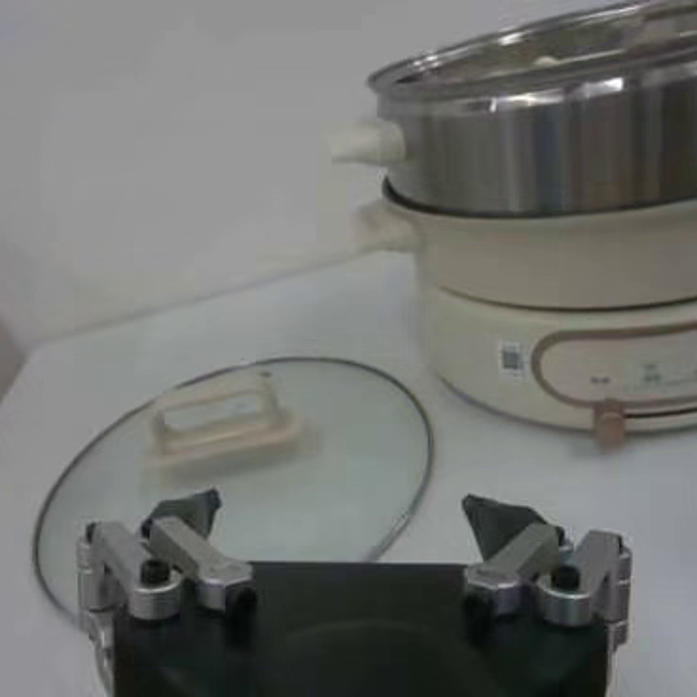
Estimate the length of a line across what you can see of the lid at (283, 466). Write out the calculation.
Physical span: about 28.7 cm
Edge pixels: (40, 511), (432, 439)
Span in the image = sqrt((432 - 40)^2 + (511 - 439)^2) = 399 px
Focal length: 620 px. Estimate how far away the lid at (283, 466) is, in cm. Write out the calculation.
Depth = focal length * physical span / span in the image = 620 * 28.7 / 399 = 44.6 cm
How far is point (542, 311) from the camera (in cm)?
35.9
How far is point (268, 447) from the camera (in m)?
0.46
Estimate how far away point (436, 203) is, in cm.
37.2
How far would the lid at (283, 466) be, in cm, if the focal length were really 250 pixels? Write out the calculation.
Depth = focal length * physical span / span in the image = 250 * 28.7 / 399 = 18.0 cm
